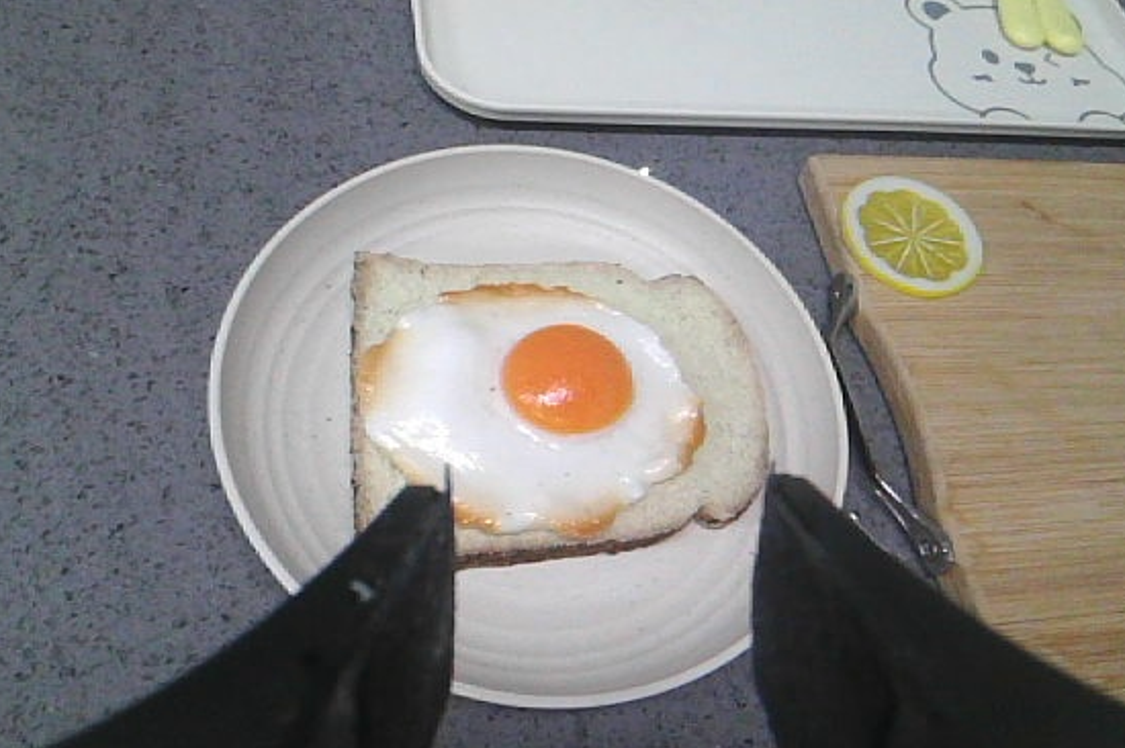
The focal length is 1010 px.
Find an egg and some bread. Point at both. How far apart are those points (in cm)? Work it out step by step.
Egg: at (532, 395), depth ≈ 31.0 cm
Bread: at (714, 489), depth ≈ 31.7 cm
Offset in the image plane ≈ 6.4 cm
Depth offset = 31.7 − 31.0 = 0.7 cm
Straight-line distance = √(offset in the image plane² + depth offset²) = √(6.4² + 0.7²) = 6.4 cm
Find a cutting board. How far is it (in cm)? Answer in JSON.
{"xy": [1070, 397], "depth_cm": 37.2}
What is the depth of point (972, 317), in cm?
38.5
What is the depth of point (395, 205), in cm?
35.6
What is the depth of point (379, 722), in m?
0.081
